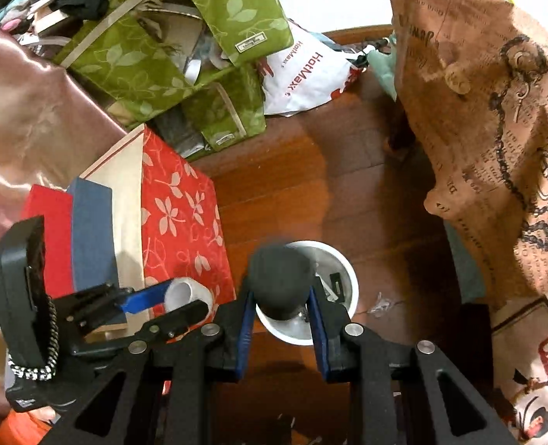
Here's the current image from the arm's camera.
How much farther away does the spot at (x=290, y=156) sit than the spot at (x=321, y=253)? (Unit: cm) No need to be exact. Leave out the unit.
25
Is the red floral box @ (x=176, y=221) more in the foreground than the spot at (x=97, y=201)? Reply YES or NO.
NO
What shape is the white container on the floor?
It is round.
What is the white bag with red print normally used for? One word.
Carrying
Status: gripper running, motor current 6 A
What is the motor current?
It is 6 A.
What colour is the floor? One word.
Brown
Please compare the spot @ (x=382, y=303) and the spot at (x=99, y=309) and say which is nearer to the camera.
spot at (x=99, y=309)
